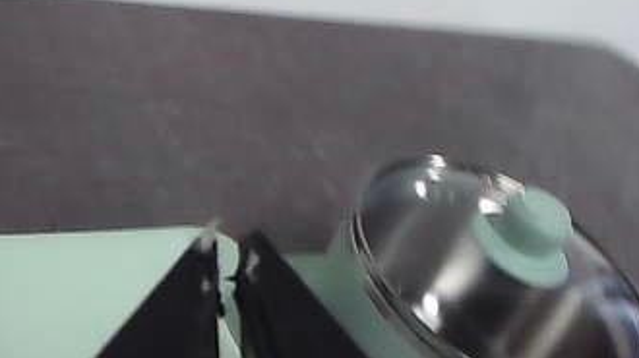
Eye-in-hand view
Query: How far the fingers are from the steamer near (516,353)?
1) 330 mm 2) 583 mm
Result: 1
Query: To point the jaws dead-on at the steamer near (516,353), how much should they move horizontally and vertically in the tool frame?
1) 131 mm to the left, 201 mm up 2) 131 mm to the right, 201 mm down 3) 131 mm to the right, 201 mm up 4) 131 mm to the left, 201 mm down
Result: 2
